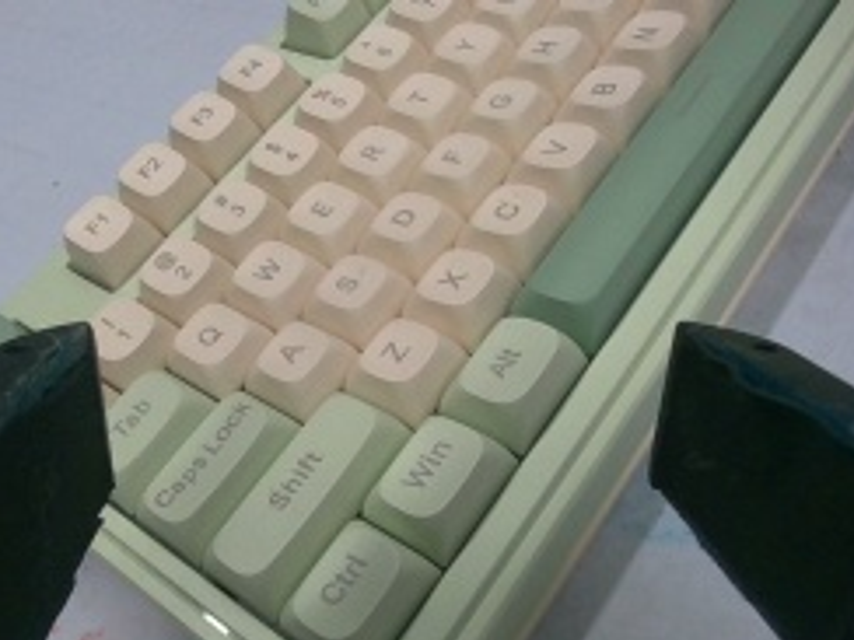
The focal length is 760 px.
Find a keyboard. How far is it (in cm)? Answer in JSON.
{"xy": [386, 267], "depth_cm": 15.1}
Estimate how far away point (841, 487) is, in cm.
7.4
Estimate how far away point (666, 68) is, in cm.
16.1
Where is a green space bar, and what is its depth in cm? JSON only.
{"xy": [624, 229], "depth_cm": 14.1}
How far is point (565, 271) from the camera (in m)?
0.139
